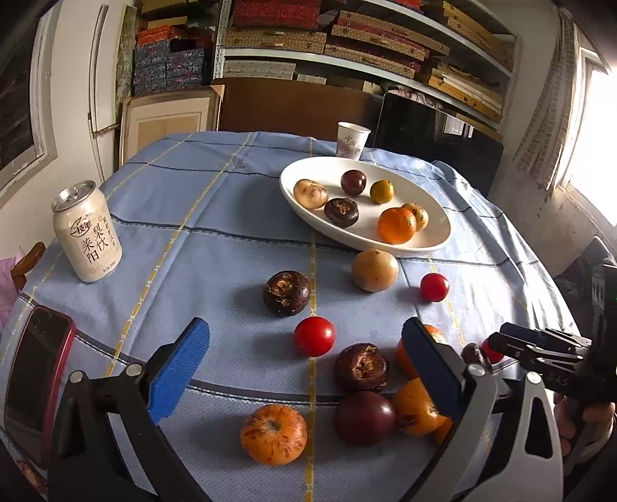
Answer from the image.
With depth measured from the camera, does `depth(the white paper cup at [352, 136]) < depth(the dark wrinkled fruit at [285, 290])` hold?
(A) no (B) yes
(A) no

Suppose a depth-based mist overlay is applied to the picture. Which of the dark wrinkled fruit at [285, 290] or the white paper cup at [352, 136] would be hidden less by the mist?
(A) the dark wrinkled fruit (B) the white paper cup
(A) the dark wrinkled fruit

